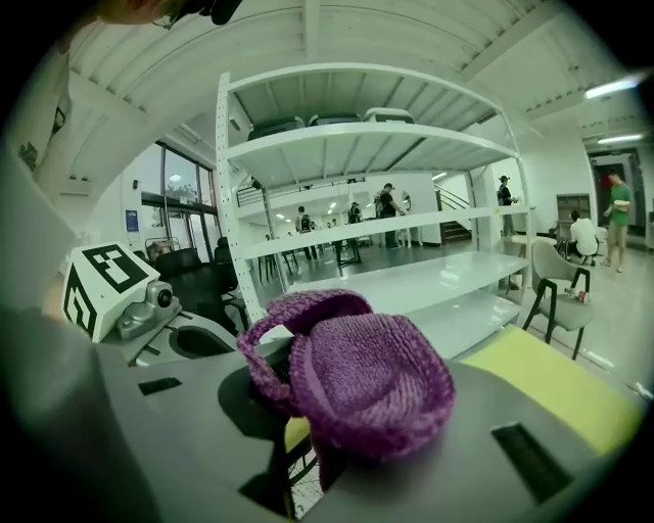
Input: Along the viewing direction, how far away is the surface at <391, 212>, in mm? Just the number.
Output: 3530
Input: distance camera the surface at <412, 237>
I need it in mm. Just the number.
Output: 3819
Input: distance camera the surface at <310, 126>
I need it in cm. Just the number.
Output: 64.9
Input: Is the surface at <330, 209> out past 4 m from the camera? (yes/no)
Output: yes
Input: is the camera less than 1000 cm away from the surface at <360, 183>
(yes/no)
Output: yes
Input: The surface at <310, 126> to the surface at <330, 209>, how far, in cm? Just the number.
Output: 560.7
